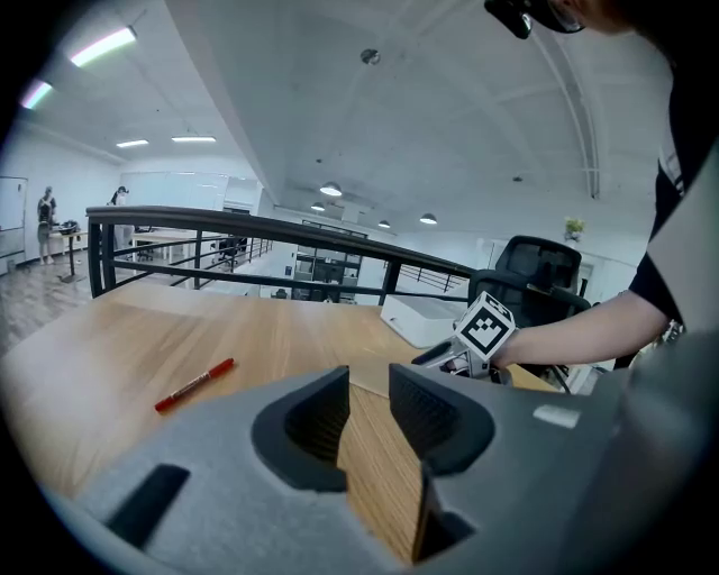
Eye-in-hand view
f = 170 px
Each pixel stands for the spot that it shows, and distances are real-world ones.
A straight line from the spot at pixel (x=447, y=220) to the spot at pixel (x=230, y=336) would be 6.76 metres long.
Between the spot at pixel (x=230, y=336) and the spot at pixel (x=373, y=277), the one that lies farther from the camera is the spot at pixel (x=373, y=277).
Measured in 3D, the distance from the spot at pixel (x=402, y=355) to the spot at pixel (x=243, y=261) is 4.27 metres.
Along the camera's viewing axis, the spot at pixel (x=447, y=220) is 5.67 metres out.
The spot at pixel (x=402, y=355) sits 0.38 metres from the camera.
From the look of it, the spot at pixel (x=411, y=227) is 6.48 metres from the camera.
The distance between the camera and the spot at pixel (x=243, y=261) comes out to 3.41 metres.
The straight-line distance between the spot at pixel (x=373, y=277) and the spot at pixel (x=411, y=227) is 2.92 metres.
